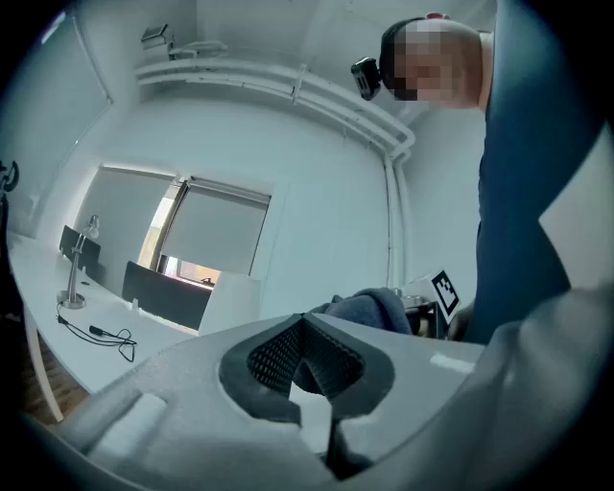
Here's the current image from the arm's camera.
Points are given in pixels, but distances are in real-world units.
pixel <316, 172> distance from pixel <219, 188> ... 31.3 inches
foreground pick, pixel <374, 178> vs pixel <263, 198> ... pixel <263, 198>
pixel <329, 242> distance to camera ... 39.6 inches
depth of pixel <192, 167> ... 33.4 inches
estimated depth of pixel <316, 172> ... 43.9 inches
